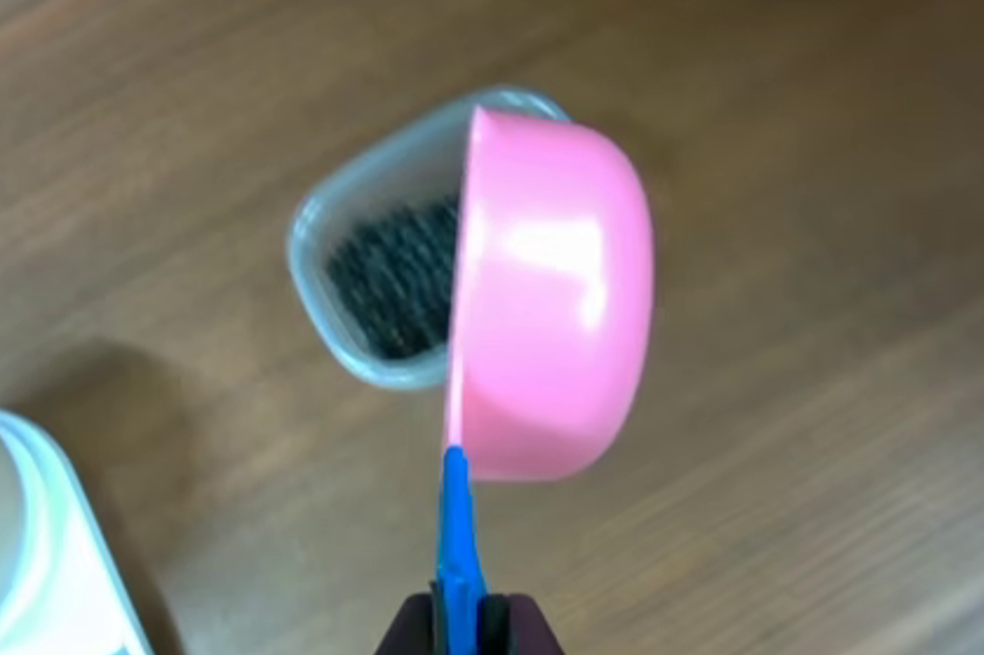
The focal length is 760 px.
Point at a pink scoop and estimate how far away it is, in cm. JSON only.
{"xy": [553, 308], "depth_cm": 12.7}
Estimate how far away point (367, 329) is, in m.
0.400
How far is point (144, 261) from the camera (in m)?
0.473
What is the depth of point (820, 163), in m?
0.435
